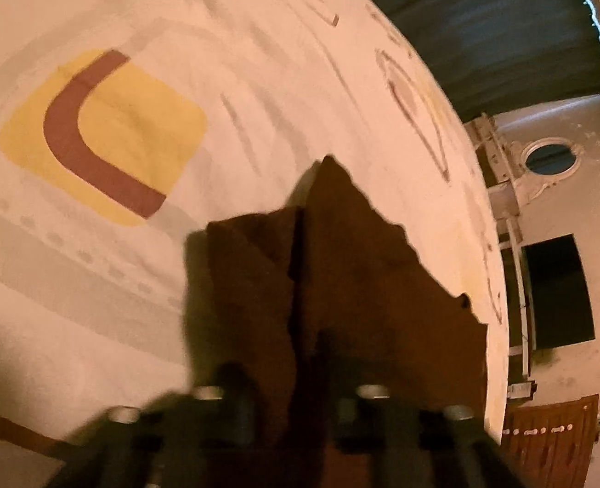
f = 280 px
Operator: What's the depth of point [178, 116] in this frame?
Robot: 10.5 cm
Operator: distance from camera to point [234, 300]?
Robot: 9.1 cm
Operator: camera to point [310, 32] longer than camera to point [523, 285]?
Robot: no
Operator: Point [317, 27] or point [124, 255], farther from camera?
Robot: point [317, 27]
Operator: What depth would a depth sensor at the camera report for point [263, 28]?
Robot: 17.1 cm
